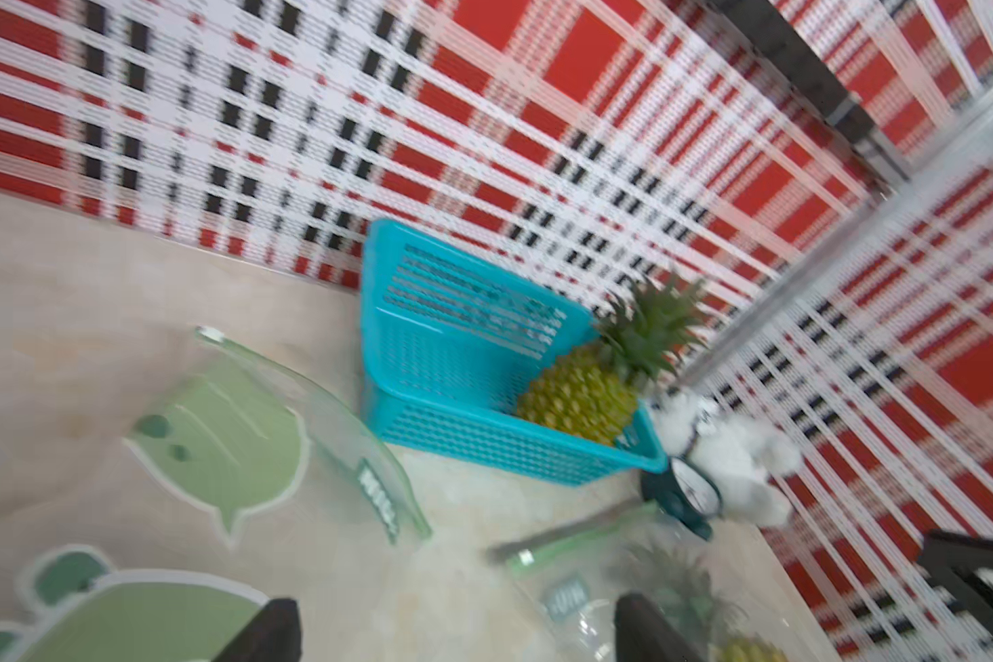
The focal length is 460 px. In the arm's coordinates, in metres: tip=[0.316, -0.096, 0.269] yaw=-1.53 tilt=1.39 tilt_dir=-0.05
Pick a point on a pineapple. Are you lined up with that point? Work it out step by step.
Pineapple: at (579, 398)
Where the gripper would land if it went straight down: below the picture
Offset right in the picture ≈ 0.220 m
Offset up in the picture ≈ 0.307 m
Picture right, in the arm's axes = (cos(yaw), sin(yaw)) = (cos(-1.53), sin(-1.53)) = (0.041, -0.999)
Picture up, in the arm's axes = (-sin(yaw), cos(yaw)) = (0.999, 0.041)
Move = offset right × picture right + offset up × picture up = 0.220 × (0.041, -0.999) + 0.307 × (0.999, 0.041) = (0.316, -0.207) m
Goal = tip + move = (0.316, -0.096) + (0.316, -0.207) = (0.632, -0.303) m
Distance to move = √(0.316² + (-0.207)²) = 0.378 m
Lined up (within 0.02 m)? 0.378 ≥ 0.02, so no
